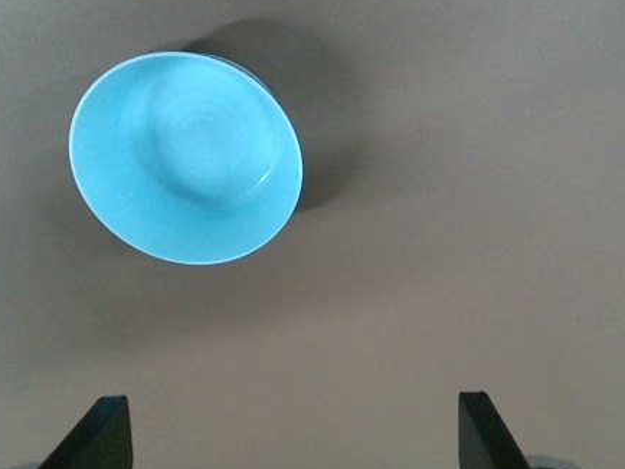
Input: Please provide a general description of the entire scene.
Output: A single light blue bowl rests on a plain greyish surface, towards the upper left of the view. Two dark gripper fingers extend into the frame from the bottom edge, and the rest of the surface is empty.
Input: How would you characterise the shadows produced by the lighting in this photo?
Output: The lighting produces soft-edged shadows, including a distinct darker one to the upper right of the object on the surface.
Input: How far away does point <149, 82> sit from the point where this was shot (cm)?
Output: 31.1 centimetres
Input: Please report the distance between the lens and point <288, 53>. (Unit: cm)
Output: 29.7 centimetres
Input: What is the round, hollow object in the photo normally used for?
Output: It is normally used for holding or serving food.
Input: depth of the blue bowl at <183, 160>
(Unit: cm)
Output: 33.7 centimetres
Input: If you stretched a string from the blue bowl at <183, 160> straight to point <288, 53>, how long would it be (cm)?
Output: 9.3 centimetres
